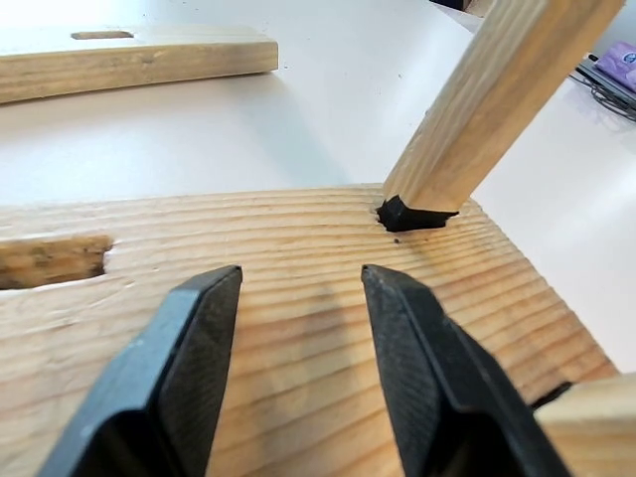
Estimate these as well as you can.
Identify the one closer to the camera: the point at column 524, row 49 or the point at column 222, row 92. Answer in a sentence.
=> Between the point at column 222, row 92 and the point at column 524, row 49, the nearer to the camera turns out to be the point at column 524, row 49.
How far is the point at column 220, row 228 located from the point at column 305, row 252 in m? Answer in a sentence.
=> A straight line from the point at column 220, row 228 to the point at column 305, row 252 would be 0.036 m long.
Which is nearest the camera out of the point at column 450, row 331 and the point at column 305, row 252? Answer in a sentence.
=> Out of the point at column 450, row 331 and the point at column 305, row 252, closest to the camera is the point at column 450, row 331.
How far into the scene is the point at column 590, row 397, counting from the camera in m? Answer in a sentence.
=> The point at column 590, row 397 sits 0.104 m from the camera.
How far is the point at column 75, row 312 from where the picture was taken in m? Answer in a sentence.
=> The z-distance from the camera to the point at column 75, row 312 is 0.089 m.
